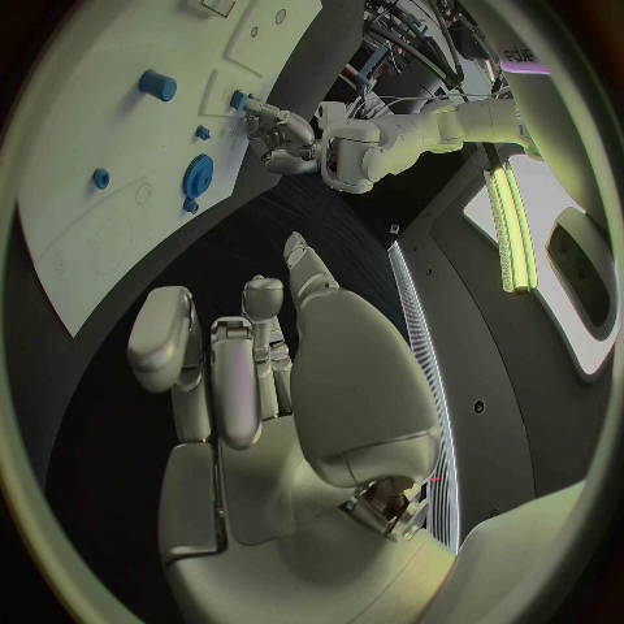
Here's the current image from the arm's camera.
- What's the distance from my viewpoint to the surface at (315, 224) (feet)?
- Estimated at 5.0 feet.
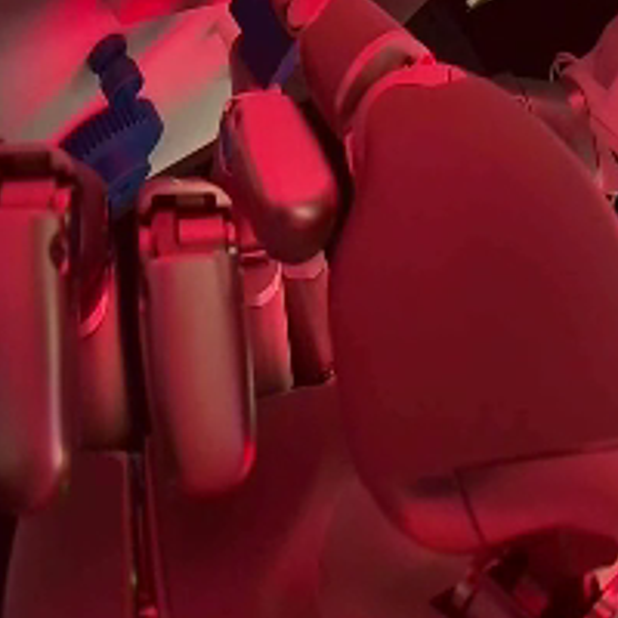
- What's the distance from my viewpoint to the surface at (81, 4) (feet)?
- Estimated at 0.3 feet.
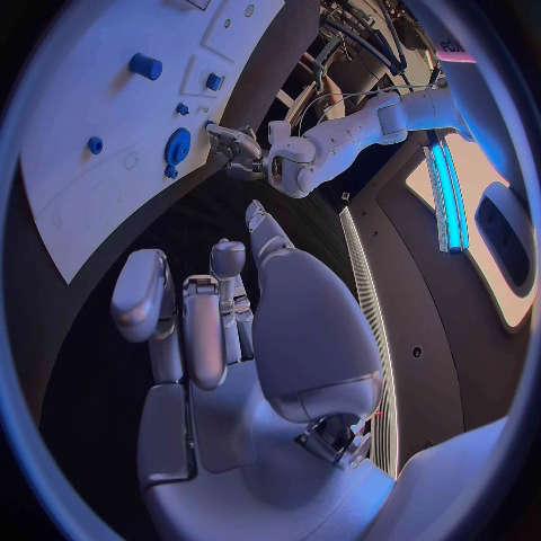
- What's the distance from my viewpoint to the surface at (396, 251) (feet)?
- Estimated at 4.4 feet.
